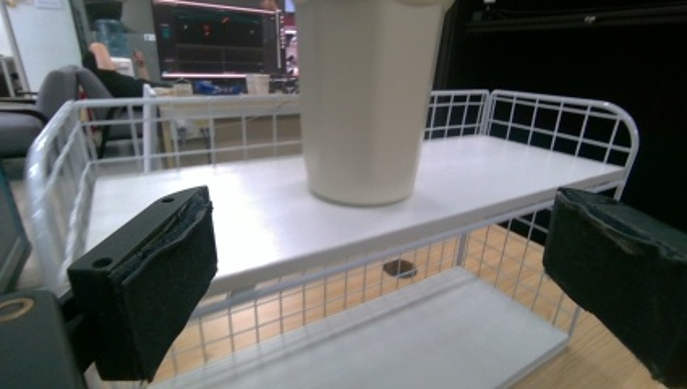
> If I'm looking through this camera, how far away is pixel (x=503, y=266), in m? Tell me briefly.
Relative to the camera, pixel (x=503, y=266) sits at a depth of 0.515 metres.
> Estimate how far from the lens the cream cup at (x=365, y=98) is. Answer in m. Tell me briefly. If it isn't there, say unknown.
The distance between the lens and the cream cup at (x=365, y=98) is 0.178 metres.
